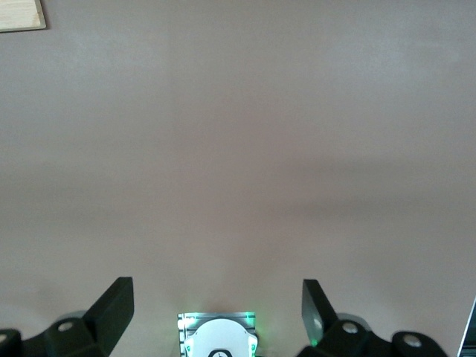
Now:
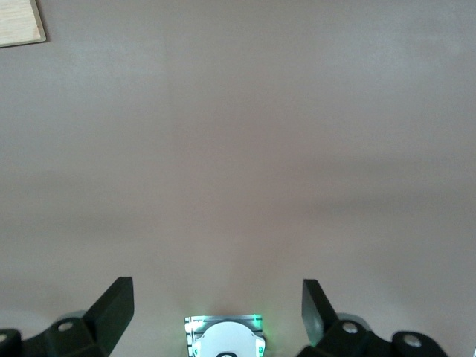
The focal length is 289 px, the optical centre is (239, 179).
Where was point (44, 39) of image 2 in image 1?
[44, 26]
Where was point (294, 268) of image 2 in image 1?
[289, 267]
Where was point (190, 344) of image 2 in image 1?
[182, 341]
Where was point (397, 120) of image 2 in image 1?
[396, 124]
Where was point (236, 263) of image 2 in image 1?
[232, 261]
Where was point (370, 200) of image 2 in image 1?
[366, 202]
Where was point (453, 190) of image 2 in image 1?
[446, 194]
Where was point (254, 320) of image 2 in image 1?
[247, 317]
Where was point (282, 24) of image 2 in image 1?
[288, 23]
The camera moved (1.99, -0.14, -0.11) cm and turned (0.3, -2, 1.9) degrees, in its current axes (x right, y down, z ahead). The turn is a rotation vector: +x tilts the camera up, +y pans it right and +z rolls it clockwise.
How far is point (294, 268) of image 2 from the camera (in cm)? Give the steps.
In image 1: (289, 267)
Lens distortion: small
Corrected for the turn = (289, 267) rotated by (-0.3, 2, -1.9) degrees = (302, 267)
Parallax in x = 302 - 294 = 8 px, too small to triangulate
Depth by eye ≈ 69.2 cm
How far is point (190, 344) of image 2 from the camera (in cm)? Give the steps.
In image 1: (182, 341)
Lens distortion: small
Corrected for the turn = (182, 341) rotated by (-0.3, 2, -1.9) degrees = (198, 344)
Parallax in x = 198 - 190 = 8 px, too small to triangulate
Depth by eye ≈ 75.6 cm
